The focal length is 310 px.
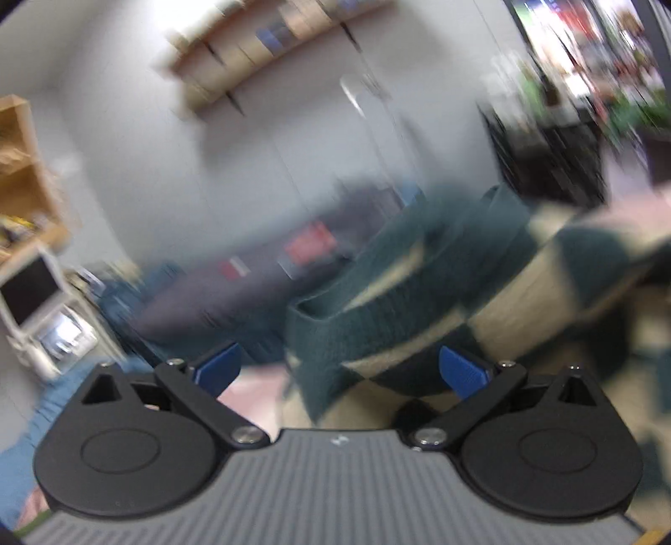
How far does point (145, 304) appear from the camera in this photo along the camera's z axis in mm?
1464

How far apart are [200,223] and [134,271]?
2.548 ft

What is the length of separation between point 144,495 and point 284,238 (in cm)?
114.6

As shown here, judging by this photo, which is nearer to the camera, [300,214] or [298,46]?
[298,46]

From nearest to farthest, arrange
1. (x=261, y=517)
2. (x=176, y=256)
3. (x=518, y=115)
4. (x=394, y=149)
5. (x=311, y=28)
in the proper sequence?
(x=261, y=517) < (x=518, y=115) < (x=311, y=28) < (x=394, y=149) < (x=176, y=256)

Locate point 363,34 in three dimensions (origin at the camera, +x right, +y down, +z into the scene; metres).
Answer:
(0.113, -0.956, 0.978)

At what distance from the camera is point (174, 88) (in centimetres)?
125.8

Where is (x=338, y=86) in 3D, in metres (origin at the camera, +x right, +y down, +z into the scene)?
(0.012, -0.776, 1.134)

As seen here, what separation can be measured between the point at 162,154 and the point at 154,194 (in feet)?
0.93

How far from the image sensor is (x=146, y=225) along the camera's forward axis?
5.918 ft

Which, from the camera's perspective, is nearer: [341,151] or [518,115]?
[518,115]

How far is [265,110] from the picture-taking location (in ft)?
4.12

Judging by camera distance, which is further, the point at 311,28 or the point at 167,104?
the point at 167,104

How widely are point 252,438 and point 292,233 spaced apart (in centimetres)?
114.2

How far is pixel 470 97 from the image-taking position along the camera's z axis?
1015 mm

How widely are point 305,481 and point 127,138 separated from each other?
2.10 m

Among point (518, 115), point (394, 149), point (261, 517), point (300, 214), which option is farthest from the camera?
point (300, 214)

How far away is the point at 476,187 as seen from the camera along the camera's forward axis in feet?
4.00

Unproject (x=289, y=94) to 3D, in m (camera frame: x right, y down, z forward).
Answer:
(-0.203, -0.779, 1.195)

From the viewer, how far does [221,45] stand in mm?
1054

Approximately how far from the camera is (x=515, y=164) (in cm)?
76.9

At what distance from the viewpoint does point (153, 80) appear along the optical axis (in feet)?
4.07

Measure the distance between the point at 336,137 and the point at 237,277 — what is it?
0.73 m
